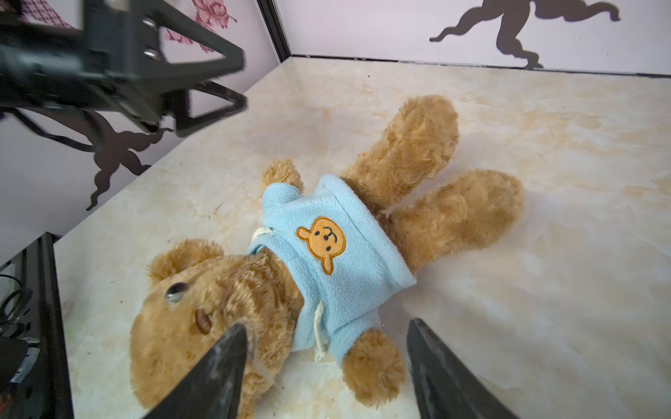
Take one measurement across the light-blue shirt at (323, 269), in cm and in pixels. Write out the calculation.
True size ≈ 12.9 cm
Opposite edges: (265, 190), (367, 329)
Apparent size = sqrt((367 - 265)^2 + (329 - 190)^2) = 172 px
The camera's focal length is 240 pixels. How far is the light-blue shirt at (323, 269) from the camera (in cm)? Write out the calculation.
Distance from the camera = focal length * true size / apparent size = 240 * 12.9 / 172 = 18.0 cm
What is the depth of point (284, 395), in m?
0.211
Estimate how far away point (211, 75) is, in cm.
18.7
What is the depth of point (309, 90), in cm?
54.6
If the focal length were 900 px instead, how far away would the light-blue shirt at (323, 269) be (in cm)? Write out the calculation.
Distance from the camera = focal length * true size / apparent size = 900 * 12.9 / 172 = 67.5 cm
